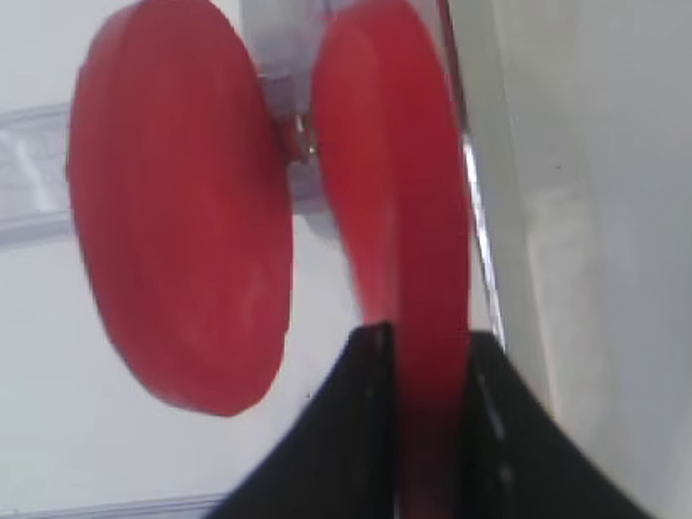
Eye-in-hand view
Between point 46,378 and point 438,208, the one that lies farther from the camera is point 46,378.
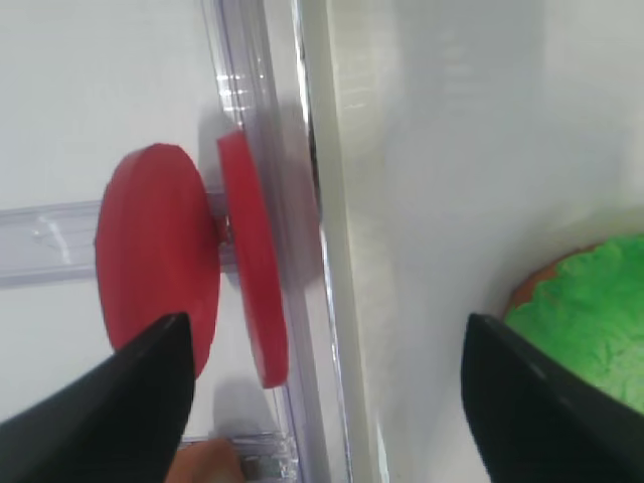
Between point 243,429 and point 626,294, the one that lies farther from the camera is point 243,429.
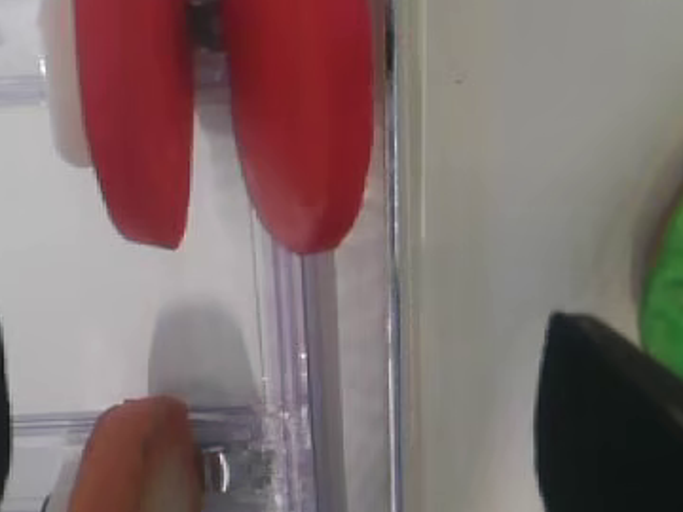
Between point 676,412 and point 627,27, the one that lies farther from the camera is point 627,27.
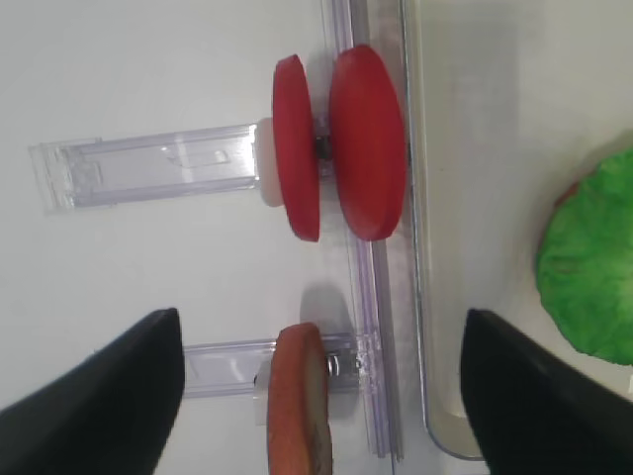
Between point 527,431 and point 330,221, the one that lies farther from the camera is point 330,221.
